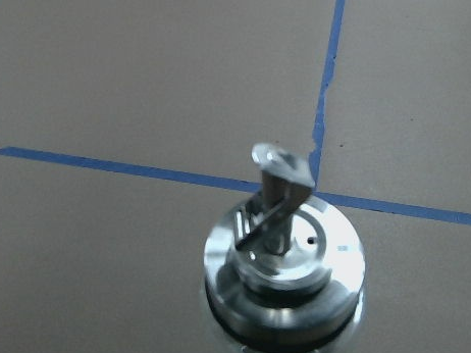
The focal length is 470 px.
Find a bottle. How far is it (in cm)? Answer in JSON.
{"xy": [284, 296], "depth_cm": 13.7}
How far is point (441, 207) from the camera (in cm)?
36.3
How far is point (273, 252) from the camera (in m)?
0.139
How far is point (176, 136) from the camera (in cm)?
40.6
